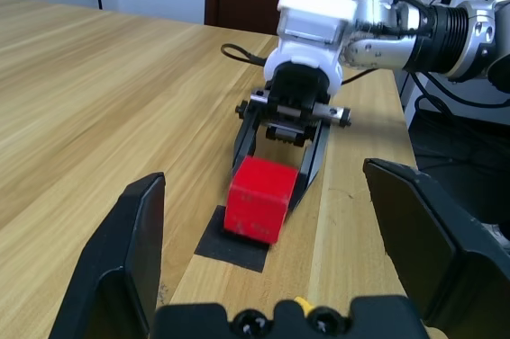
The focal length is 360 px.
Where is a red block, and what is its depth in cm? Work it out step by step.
Location: (262, 183)
Opposite edges: (247, 236), (269, 161)
Apparent span = sqrt((269 - 247)^2 + (236 - 161)^2) = 78 px
Real span: about 5.8 cm
Distance = focal length * real span / apparent span = 360 * 5.8 / 78 = 26.8 cm
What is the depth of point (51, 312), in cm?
20.4
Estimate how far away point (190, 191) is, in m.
0.306
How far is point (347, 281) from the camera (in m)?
0.243
